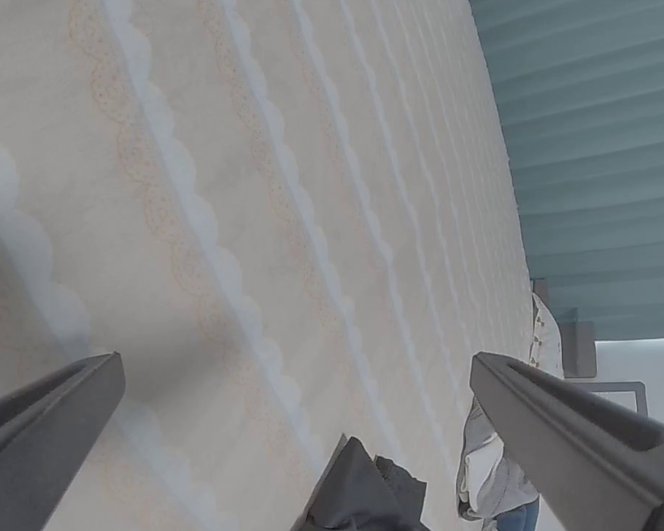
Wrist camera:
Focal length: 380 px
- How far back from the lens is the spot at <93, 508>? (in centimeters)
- Around 12.7 centimeters.
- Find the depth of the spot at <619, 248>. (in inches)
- The spot at <619, 248> sits about 56.8 inches away.
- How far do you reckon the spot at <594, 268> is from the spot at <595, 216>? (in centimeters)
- Somewhere around 25.2 centimeters.
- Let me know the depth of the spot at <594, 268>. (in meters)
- About 1.542 meters.
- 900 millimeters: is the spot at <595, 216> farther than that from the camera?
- Yes.
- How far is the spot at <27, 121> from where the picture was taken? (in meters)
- It's 0.103 meters away.
